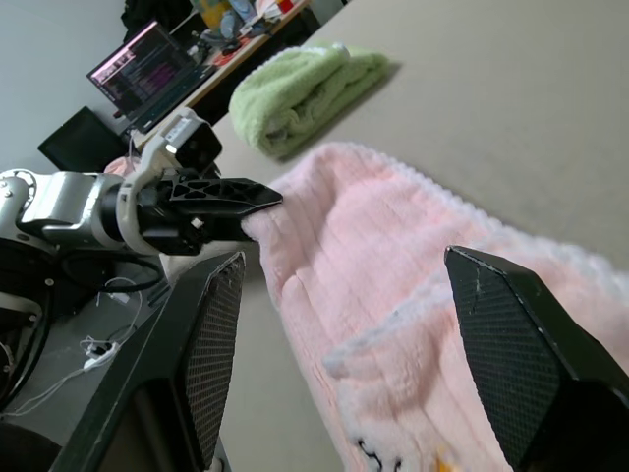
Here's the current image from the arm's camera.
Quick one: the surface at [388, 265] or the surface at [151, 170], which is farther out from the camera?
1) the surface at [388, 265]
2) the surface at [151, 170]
2
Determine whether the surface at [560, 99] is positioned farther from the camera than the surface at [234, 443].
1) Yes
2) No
1
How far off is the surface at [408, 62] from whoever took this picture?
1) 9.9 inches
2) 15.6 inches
2
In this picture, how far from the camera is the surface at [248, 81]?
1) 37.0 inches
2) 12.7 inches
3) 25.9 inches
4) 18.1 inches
4
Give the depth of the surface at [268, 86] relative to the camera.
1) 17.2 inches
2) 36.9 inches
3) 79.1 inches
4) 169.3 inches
1
